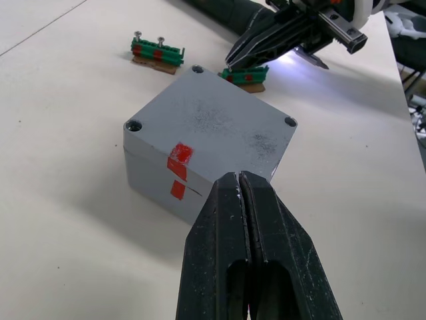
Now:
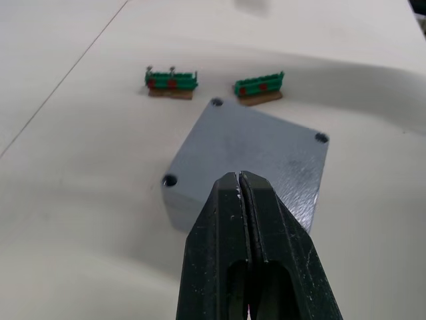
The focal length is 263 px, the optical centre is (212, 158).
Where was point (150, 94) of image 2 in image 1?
[133, 60]
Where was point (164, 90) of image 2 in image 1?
[148, 59]
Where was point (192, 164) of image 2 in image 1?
[161, 118]
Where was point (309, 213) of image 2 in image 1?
hidden
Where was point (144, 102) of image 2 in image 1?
[126, 66]
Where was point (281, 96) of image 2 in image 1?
[264, 89]
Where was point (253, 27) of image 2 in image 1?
hidden
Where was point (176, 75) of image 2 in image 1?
[163, 46]
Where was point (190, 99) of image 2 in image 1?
[173, 73]
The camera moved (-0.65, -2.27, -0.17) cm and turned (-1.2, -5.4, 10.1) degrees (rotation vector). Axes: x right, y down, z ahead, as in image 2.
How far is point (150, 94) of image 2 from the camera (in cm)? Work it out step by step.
Match in image 1: (133, 60)
Lens distortion: small
With the camera's turn undone = (133, 60) rotated by (1.2, 5.4, -10.1) degrees = (143, 69)
Parallax in y = 69 - 94 = -25 px
Pixels from centre = 69 - 158 = -89 px
Depth = (focal length * move down - pixels from centre * move ahead) / parallax = (263 * (-2.27) - (-89) * (-0.17)) / (-25) = (-597.01 - 15.13) / (-25) = -612.14 / (-25) = 24.5 cm
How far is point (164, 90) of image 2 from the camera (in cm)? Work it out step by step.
Match in image 1: (148, 59)
Lens distortion: small
With the camera's turn undone = (148, 59) rotated by (1.2, 5.4, -10.1) degrees = (157, 65)
Parallax in y = 65 - 90 = -25 px
Pixels from centre = 65 - 158 = -93 px
Depth = (focal length * move down - pixels from centre * move ahead) / parallax = (263 * (-2.27) - (-93) * (-0.17)) / (-25) = (-597.01 - 15.81) / (-25) = -612.82 / (-25) = 24.5 cm
